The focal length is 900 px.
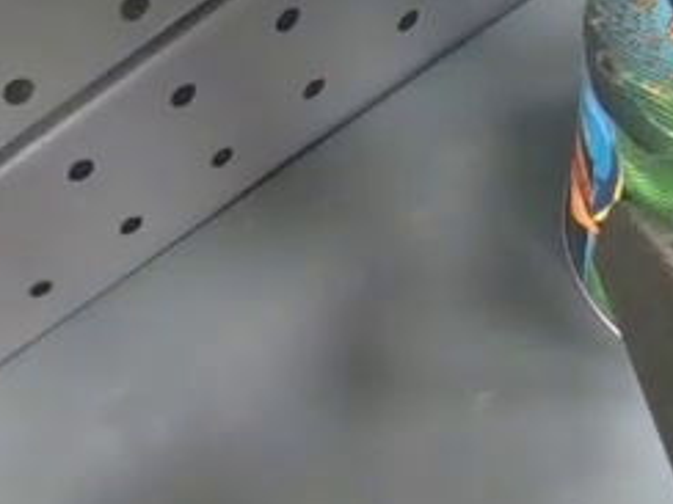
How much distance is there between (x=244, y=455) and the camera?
18.5 cm

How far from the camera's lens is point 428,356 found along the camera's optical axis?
19.1 cm

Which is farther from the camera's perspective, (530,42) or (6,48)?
(530,42)

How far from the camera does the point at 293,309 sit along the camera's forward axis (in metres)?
0.20

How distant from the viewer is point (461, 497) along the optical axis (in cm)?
18.0

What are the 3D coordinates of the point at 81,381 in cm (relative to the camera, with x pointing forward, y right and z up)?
(19.7, -5.8, -2.9)

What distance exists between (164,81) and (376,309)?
6.6 centimetres

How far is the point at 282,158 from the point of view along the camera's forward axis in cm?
20.9

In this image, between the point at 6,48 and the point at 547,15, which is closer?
the point at 6,48

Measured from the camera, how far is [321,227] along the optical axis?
0.20 meters

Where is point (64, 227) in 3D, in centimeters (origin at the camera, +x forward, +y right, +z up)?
(18.4, -5.7, 0.5)

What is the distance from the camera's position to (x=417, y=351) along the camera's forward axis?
0.19 m

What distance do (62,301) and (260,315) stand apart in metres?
0.05

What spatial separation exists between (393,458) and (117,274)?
7.4cm

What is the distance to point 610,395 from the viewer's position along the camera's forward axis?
190 millimetres

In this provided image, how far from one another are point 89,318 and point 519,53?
0.12 metres

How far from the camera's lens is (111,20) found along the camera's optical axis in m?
0.15

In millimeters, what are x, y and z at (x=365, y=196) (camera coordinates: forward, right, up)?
(207, 6, 12)

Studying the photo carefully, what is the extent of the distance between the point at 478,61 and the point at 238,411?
3.82 inches
